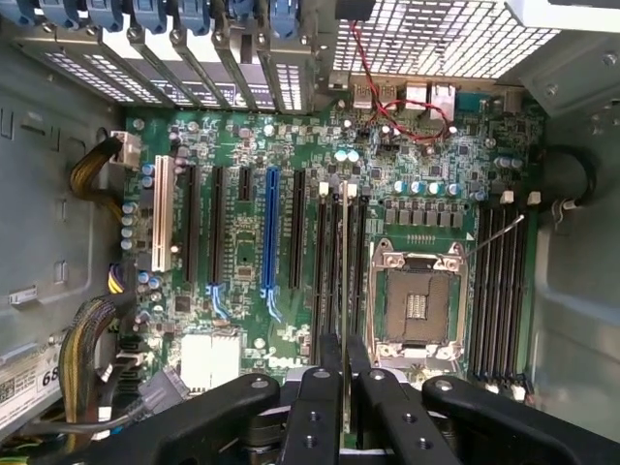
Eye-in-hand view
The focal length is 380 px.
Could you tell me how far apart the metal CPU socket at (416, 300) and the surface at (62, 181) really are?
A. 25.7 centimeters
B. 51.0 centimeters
A. 25.7 centimeters
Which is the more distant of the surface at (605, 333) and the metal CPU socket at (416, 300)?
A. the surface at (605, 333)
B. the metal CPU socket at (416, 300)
B. the metal CPU socket at (416, 300)
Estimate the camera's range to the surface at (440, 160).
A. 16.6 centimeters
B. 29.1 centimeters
B. 29.1 centimeters
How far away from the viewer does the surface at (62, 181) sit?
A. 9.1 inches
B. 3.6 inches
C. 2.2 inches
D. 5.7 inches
A. 9.1 inches
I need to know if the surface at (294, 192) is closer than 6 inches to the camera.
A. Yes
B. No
B. No
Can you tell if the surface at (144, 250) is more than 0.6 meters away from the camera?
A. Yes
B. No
B. No
